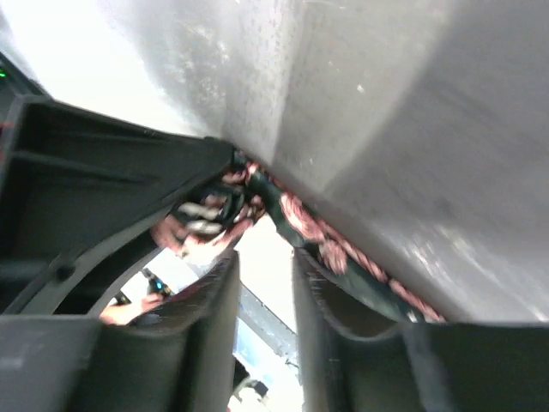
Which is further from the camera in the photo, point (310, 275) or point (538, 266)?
point (310, 275)

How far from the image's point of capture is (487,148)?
0.07m

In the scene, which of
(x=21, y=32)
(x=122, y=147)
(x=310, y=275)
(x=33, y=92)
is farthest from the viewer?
(x=33, y=92)

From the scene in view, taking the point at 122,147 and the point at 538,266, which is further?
the point at 122,147

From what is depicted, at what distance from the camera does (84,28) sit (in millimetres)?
188

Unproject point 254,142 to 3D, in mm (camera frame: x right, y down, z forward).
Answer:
(-8, -28, 139)

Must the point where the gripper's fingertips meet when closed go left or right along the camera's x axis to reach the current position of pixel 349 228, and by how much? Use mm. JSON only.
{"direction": "right", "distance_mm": 33}

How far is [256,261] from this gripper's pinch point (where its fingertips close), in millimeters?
94

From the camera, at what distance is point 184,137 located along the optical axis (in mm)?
145

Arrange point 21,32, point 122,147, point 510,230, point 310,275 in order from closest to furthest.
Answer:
point 510,230 < point 310,275 < point 122,147 < point 21,32

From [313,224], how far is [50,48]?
0.872ft

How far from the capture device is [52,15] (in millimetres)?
211

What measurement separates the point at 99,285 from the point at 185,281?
405 millimetres

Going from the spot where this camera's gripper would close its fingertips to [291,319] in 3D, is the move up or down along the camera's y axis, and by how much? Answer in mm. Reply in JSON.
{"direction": "down", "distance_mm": 71}

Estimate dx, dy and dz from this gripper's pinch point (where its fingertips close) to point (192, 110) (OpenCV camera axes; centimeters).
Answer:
(-3.5, -6.7, 1.1)

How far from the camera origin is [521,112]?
0.210 feet

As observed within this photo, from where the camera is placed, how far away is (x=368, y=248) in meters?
0.13

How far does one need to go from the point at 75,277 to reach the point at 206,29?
99mm

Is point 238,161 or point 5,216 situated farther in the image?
point 238,161

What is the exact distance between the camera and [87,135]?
14.0 centimetres

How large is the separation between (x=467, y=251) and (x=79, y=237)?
0.13m

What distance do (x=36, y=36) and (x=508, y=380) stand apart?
13.92 inches

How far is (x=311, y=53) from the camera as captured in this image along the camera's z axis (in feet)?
0.29

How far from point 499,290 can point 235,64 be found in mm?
110

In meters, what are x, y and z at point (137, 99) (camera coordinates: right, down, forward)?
(-0.082, -0.066, 0.200)

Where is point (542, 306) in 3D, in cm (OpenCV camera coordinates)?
(7.3, 2.7, 9.0)

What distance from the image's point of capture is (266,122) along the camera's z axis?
125 mm
